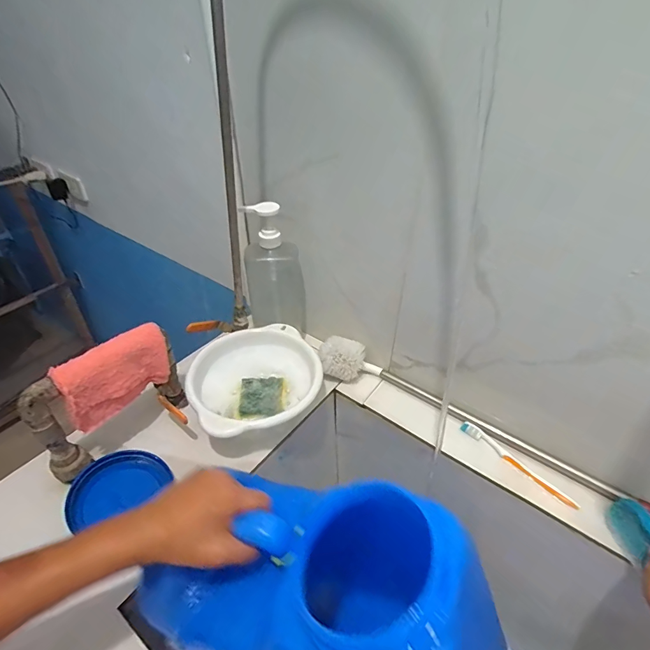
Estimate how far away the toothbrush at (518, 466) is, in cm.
58.4
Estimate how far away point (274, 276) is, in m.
0.653
